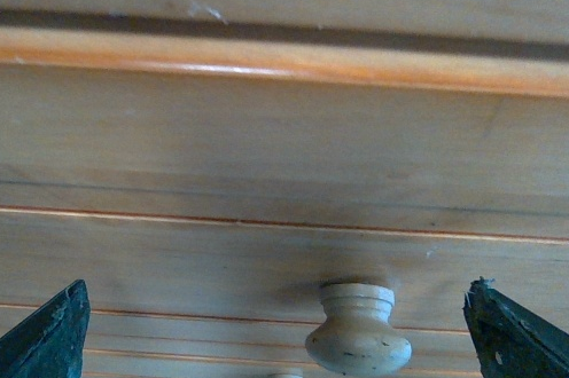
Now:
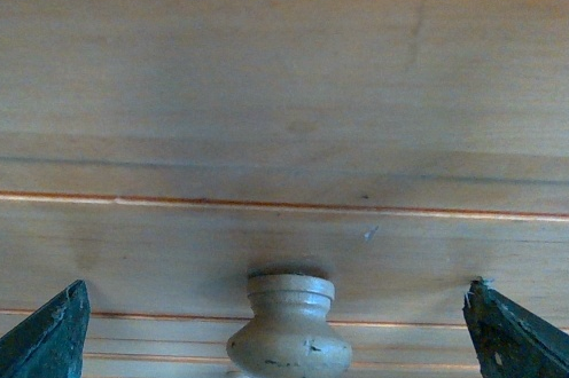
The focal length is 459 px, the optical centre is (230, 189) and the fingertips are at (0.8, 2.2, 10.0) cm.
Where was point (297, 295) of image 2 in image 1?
[366, 301]
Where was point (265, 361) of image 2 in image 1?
[343, 353]
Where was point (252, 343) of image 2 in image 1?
[332, 338]
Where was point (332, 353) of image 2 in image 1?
[397, 348]
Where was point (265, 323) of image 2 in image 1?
[340, 323]
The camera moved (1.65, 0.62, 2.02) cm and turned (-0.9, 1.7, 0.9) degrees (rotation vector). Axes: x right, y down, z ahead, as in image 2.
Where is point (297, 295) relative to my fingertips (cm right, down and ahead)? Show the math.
Match in image 1: (366, 301)
Lens distortion: small
With the camera's turn undone = (366, 301) rotated by (0.9, -1.7, -0.9) degrees = (353, 290)
Parallax in x = 353 - 297 = 56 px
Pixels from centre = 353 - 230 = 123 px
Depth = (focal length * move right - pixels from centre * move ahead) / parallax = (459 * 1.65 - 123 * 2.02) / 56 = (757.35 - 248.46) / 56 = 508.89 / 56 = 9.1 cm
Right of the camera = (x - centre x) * depth / focal length = (297 - 230) * 9.1 / 459 = 1.3 cm
Down from the camera = (y - centre y) * depth / focal length = (295 - 189) * 9.1 / 459 = 2.1 cm
From the fingertips = (right, down, depth) - fingertips = (1.3, 2.1, 9.1) - (0.8, 2.2, 10.0) = (0.5, -0.1, -0.9) cm
Between the fingers? yes
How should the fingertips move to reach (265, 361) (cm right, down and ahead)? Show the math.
Match in image 1: (343, 353)
Lens distortion: small
With the camera's turn undone = (343, 353) rotated by (0.9, -1.7, -0.9) degrees = (331, 342)
Parallax in x = 331 - 265 = 66 px
Pixels from centre = 331 - 230 = 101 px
Depth = (focal length * move right - pixels from centre * move ahead) / parallax = (459 * 1.65 - 101 * 2.02) / 66 = (757.35 - 204.02) / 66 = 553.33 / 66 = 8.4 cm
Right of the camera = (x - centre x) * depth / focal length = (265 - 230) * 8.4 / 459 = 0.6 cm
Down from the camera = (y - centre y) * depth / focal length = (361 - 189) * 8.4 / 459 = 3.1 cm
From the fingertips = (right, down, depth) - fingertips = (0.6, 3.1, 8.4) - (0.8, 2.2, 10.0) = (-0.2, 0.9, -1.6) cm
Between the fingers? yes
